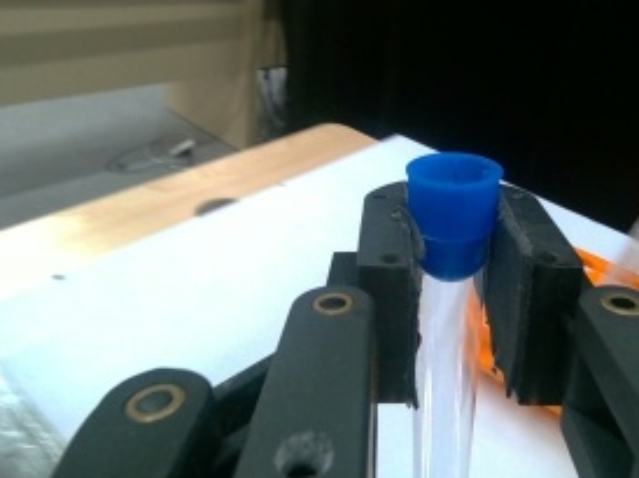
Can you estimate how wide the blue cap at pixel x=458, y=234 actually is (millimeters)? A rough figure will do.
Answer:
16 millimetres.
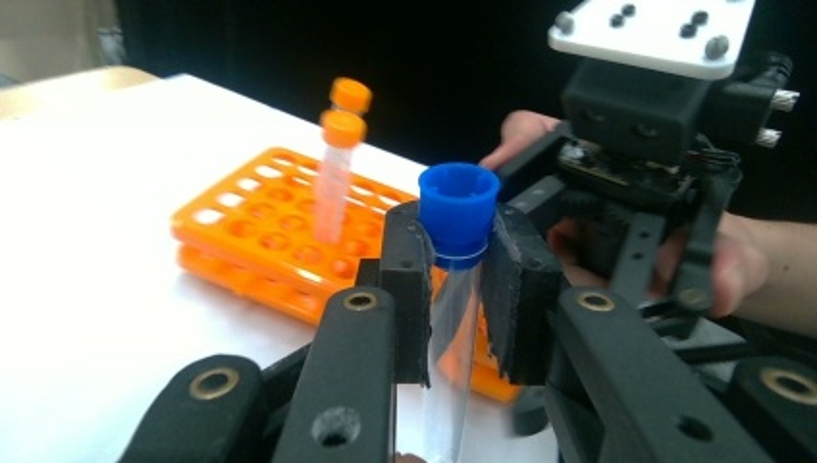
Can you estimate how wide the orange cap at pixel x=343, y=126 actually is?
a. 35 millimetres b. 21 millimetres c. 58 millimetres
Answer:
b
